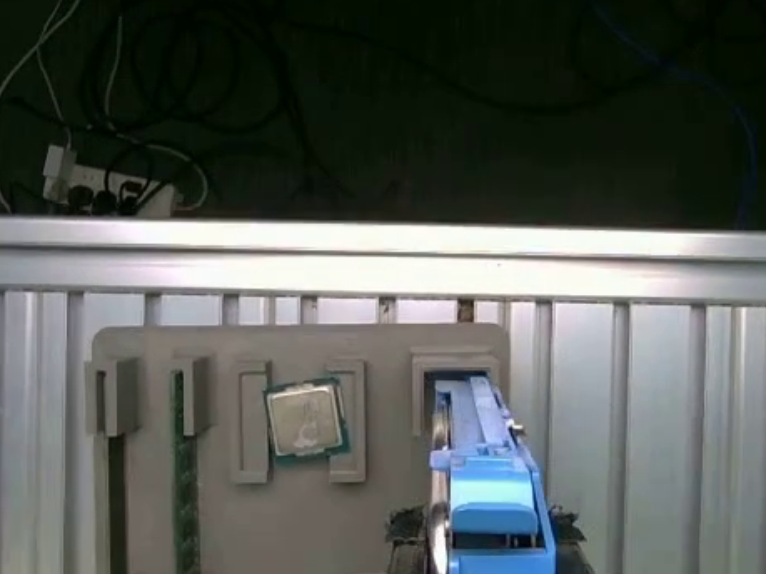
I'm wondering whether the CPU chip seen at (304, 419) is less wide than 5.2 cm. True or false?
True
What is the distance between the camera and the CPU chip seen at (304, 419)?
12.3 in
